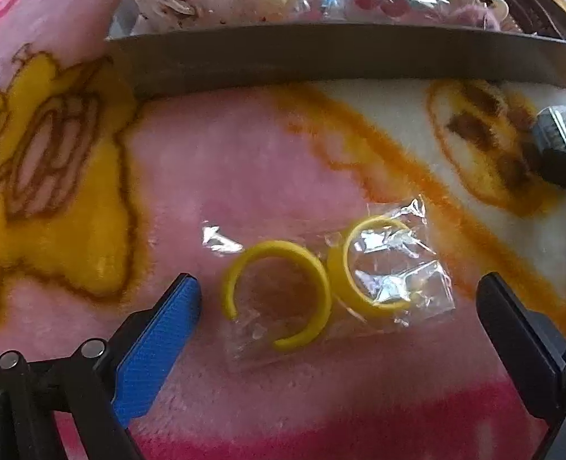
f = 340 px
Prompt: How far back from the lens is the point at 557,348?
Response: 6.2 cm.

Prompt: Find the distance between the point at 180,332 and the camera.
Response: 10.5 cm.

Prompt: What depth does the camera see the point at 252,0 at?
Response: 15.9 cm.

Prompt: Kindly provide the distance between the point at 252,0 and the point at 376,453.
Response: 22.0 cm.

